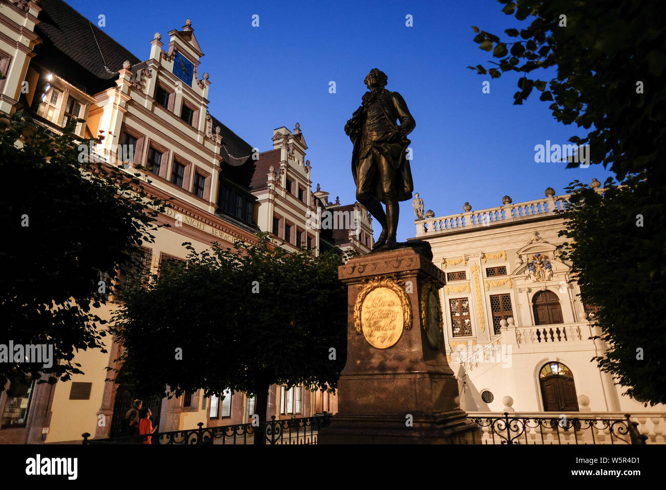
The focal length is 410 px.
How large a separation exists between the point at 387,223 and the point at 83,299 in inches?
259

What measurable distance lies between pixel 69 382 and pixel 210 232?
934 cm

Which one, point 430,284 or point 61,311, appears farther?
point 61,311

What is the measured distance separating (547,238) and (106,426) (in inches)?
932

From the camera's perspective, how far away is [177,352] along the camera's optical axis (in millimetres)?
10766

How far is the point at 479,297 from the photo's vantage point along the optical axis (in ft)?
79.8

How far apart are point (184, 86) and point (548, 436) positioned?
22922 mm

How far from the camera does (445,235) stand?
26328 mm

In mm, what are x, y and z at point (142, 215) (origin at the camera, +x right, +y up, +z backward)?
(-4232, 653, -9000)

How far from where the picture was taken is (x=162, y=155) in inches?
792

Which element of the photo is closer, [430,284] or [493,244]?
[430,284]

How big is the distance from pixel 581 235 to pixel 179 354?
11949 millimetres

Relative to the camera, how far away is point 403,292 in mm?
5141

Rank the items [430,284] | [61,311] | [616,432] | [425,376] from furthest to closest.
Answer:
[616,432] > [61,311] > [430,284] > [425,376]

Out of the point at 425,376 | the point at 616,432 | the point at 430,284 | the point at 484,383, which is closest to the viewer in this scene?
the point at 425,376

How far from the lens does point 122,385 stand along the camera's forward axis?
15891 mm

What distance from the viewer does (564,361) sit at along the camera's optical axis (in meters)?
18.8

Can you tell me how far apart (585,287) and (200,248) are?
54.1 ft

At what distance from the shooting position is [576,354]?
736 inches

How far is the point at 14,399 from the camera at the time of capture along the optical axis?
13109 millimetres

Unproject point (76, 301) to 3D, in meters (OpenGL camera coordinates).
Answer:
(-5.32, -1.17, -8.41)

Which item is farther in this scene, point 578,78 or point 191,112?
point 191,112
